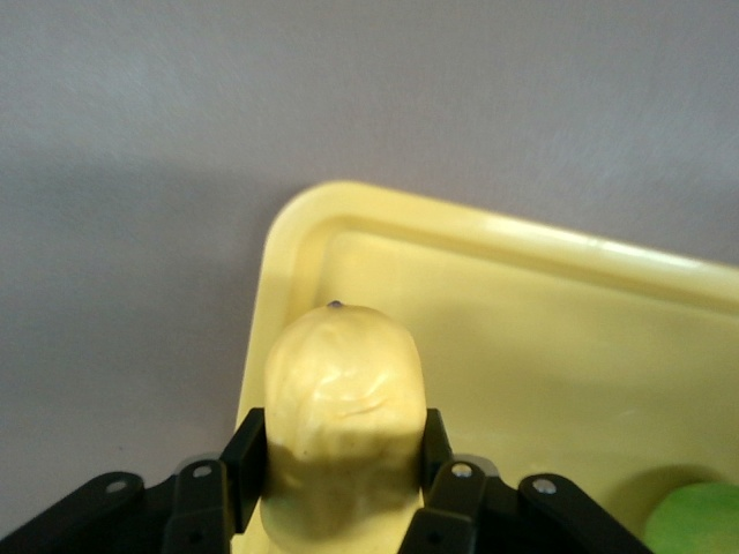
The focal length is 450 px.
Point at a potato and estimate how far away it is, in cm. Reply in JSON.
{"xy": [341, 394], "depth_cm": 13.1}
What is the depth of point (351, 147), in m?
0.222
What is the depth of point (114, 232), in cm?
23.6
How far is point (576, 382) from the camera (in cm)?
23.7
